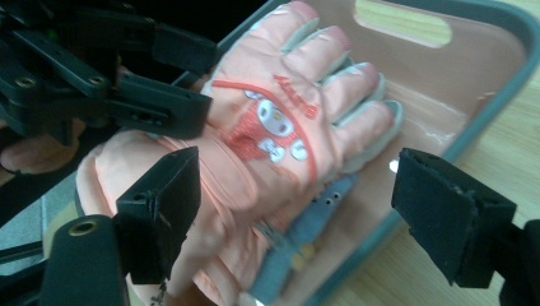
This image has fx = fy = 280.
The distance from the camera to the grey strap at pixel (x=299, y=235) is 19cm.
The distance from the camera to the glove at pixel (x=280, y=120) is 15cm.
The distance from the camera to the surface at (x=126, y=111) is 12cm.
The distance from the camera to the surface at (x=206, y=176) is 13cm.
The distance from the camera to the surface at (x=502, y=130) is 20cm.
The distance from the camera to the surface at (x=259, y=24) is 18cm.
